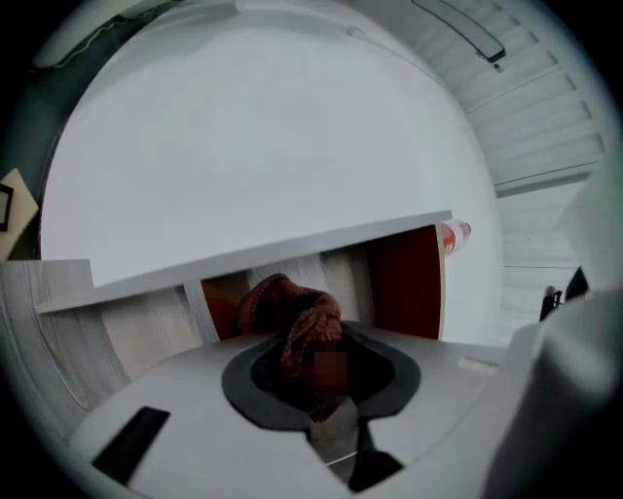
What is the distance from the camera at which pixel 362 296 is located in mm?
252

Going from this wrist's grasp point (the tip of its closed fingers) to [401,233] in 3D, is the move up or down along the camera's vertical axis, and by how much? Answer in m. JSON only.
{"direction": "up", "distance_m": 0.072}

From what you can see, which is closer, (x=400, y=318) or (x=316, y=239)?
(x=316, y=239)

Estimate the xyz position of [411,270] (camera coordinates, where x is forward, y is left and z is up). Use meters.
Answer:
(0.160, -0.119, -0.027)

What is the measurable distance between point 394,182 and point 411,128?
25.1 centimetres

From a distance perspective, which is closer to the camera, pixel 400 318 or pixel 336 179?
pixel 400 318

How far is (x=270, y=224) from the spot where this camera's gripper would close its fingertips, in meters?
0.149

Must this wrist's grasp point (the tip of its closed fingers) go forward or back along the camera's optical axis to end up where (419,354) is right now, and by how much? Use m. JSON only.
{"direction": "back", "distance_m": 0.063}

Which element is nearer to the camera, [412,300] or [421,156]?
[412,300]

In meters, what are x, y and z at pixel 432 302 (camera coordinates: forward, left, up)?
(0.134, -0.134, -0.061)

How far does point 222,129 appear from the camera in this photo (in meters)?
0.187

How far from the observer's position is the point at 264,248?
7.6 cm

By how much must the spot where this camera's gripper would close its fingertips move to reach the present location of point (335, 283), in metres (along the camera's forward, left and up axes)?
(0.127, -0.028, -0.004)

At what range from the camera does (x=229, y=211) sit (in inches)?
7.51

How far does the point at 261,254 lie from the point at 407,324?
0.704 ft

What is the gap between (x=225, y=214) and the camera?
7.44 inches

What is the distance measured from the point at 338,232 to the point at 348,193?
0.180m

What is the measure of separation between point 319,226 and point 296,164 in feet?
0.362

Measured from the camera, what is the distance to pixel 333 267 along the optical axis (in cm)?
23.6

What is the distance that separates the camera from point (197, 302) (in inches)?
2.80

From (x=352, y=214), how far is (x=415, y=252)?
0.401 ft

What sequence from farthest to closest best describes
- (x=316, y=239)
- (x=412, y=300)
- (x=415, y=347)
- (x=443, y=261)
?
(x=412, y=300), (x=443, y=261), (x=316, y=239), (x=415, y=347)

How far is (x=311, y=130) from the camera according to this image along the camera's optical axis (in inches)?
9.05

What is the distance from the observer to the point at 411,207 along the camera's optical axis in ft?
0.938

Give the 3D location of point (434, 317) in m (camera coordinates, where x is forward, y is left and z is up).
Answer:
(0.132, -0.139, -0.079)

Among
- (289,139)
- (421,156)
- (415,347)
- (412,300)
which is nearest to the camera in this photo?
(415,347)

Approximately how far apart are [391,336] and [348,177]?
0.810 ft
